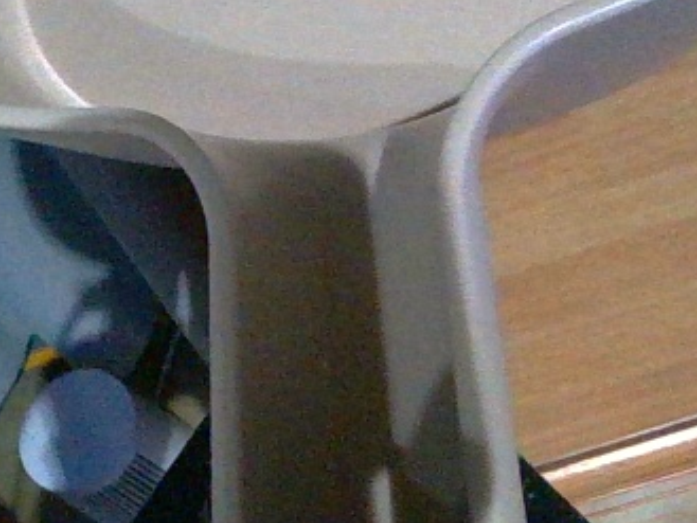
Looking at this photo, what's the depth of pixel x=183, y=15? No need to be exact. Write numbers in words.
eighteen centimetres
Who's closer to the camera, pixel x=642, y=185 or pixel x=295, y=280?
pixel x=295, y=280
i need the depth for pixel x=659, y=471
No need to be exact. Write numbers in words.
thirty centimetres
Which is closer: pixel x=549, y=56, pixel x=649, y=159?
pixel x=549, y=56
